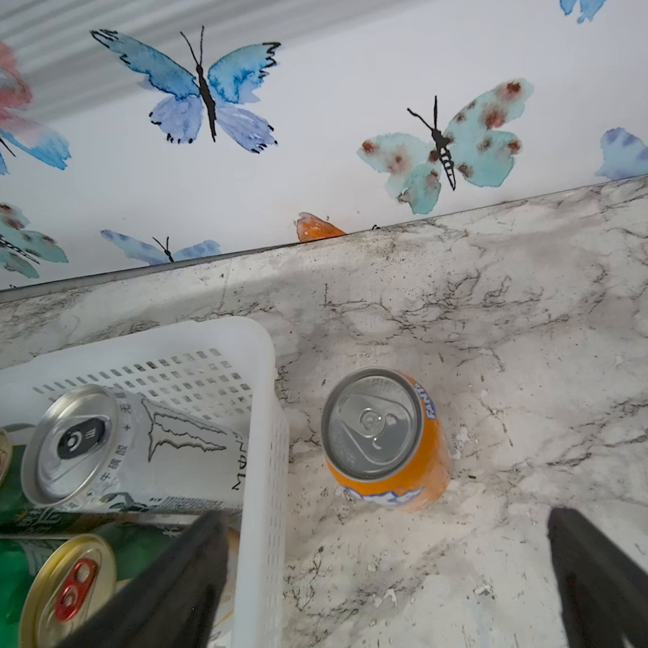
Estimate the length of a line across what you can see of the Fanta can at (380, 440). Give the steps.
Actual size ~ 5.8 cm
Opposite edges: (325, 453), (439, 428)
Apparent size = sqrt((439 - 325)**2 + (453 - 428)**2) = 117 px
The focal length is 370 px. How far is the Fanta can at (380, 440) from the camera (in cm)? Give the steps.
Distance = focal length * actual size / apparent size = 370 * 5.8 / 117 = 18.3 cm
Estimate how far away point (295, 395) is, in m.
0.334
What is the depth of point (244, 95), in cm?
31.3
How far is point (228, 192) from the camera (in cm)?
38.8
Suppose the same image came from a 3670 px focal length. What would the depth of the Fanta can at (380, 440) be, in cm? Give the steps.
Distance = focal length * actual size / apparent size = 3670 * 5.8 / 117 = 181.9 cm
